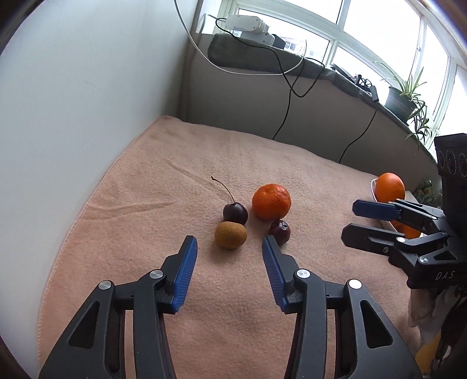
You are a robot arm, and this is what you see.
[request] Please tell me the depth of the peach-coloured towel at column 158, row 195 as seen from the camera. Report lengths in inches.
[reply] About 7.0 in from the camera.
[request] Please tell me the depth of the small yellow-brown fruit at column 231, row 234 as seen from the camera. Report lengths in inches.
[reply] About 5.7 in from the camera.
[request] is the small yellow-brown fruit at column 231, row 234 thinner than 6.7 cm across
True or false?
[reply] true
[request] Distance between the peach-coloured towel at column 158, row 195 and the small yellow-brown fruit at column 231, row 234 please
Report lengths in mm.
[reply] The distance is about 88 mm.
